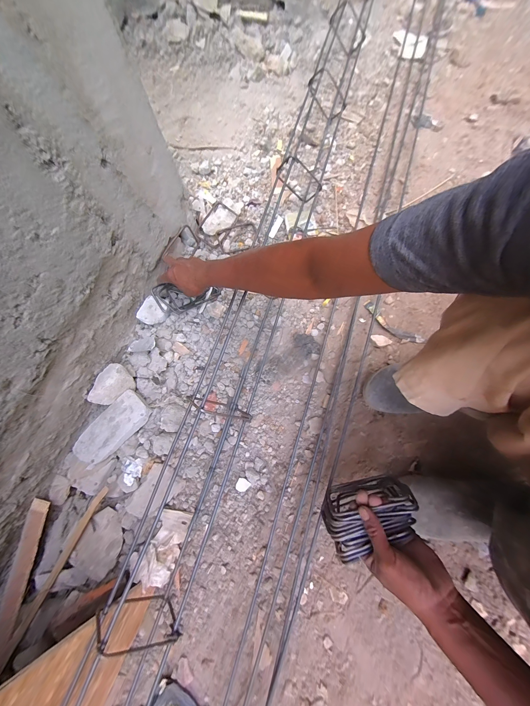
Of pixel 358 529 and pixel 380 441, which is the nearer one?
pixel 358 529

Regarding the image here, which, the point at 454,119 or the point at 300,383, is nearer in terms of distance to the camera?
the point at 300,383

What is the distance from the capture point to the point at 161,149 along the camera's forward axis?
445mm

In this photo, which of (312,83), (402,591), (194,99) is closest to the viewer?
(402,591)

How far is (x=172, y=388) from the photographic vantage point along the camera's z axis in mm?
538

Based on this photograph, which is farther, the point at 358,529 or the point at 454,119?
the point at 454,119

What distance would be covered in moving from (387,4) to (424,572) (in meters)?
1.663

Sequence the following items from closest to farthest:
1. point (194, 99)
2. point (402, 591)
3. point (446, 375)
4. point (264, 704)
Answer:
point (446, 375)
point (402, 591)
point (264, 704)
point (194, 99)

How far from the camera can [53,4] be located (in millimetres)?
248

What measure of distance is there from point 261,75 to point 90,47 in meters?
0.765

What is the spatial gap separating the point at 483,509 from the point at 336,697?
416 millimetres

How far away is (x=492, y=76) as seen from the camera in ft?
2.350

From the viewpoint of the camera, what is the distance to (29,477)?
0.410 meters

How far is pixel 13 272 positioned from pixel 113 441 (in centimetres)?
33.2

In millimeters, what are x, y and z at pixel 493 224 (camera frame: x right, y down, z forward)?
(136, -77, 138)

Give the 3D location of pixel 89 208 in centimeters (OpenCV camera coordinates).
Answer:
(-26.6, -21.9, 35.3)

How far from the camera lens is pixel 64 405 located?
437 millimetres

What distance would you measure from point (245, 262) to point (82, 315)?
0.306 m

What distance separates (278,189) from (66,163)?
544 mm

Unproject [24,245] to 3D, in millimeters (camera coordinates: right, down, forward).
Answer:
(-301, -135, 291)

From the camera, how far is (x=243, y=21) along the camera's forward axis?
800mm

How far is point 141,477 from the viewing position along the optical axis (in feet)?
1.603

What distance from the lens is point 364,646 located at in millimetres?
423
